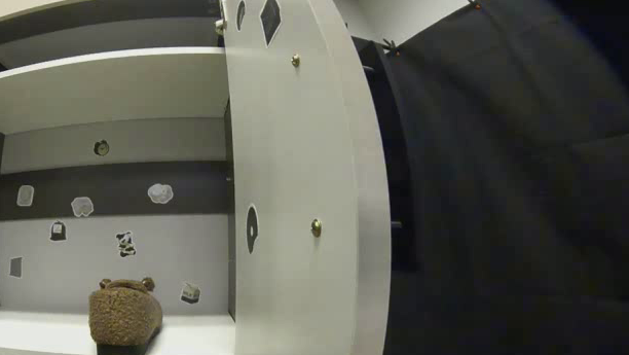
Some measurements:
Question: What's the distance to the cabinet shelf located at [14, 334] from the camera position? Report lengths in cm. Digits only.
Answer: 25.6

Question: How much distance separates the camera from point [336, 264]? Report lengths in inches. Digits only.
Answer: 5.3

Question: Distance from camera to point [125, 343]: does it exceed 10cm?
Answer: yes

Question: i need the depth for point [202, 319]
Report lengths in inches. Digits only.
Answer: 19.4

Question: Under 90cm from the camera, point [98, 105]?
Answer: yes

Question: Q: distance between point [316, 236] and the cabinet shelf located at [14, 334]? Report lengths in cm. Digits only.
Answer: 46.0

